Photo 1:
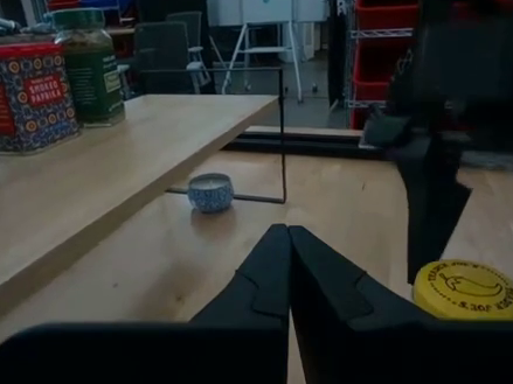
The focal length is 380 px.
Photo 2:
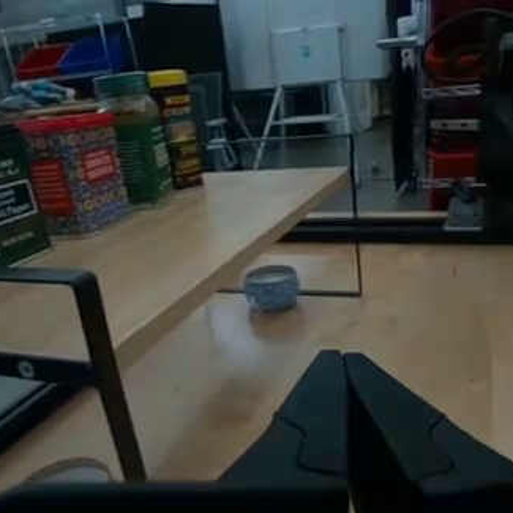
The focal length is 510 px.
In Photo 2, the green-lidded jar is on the left.
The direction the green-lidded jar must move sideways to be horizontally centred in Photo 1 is right.
